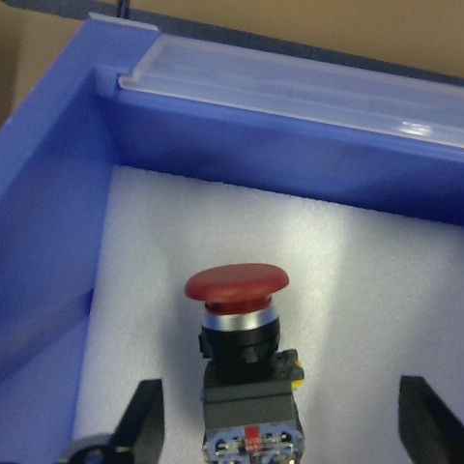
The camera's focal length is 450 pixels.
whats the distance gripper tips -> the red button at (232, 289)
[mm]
41 mm

